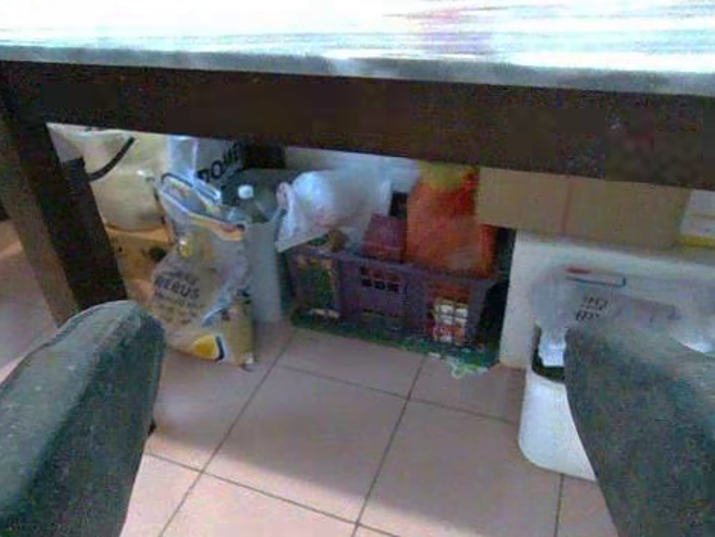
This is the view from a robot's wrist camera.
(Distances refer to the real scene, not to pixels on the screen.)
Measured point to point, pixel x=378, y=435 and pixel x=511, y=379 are 27 centimeters apart.
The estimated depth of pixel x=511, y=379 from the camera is 114 centimeters.
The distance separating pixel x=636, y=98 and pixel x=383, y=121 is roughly 19 centimeters.
